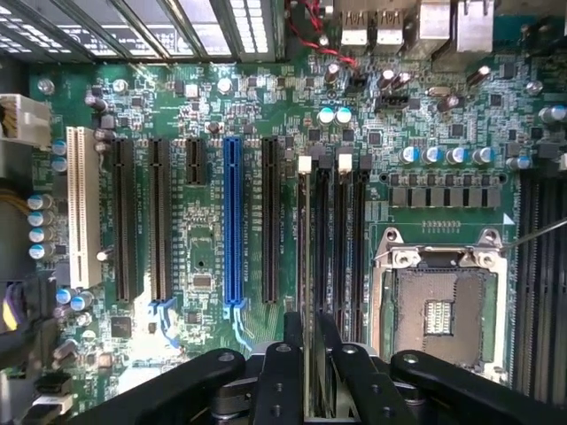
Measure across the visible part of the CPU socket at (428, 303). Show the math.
True span ≈ 7.7 cm
Endpoints: (371, 303), (506, 305)
Span in pixels = √((506 − 371)² + (305 − 303)²) = 135 px
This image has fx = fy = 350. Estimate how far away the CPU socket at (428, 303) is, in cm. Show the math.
Depth = focal length × true span ÷ span in pixels = 350 × 7.7 ÷ 135 = 20.0 cm
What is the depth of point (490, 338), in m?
0.197
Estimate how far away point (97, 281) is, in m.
0.191
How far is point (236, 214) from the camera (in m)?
0.189
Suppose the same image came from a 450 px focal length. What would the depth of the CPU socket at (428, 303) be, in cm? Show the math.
Depth = focal length × true span ÷ span in pixels = 450 × 7.7 ÷ 135 = 25.7 cm
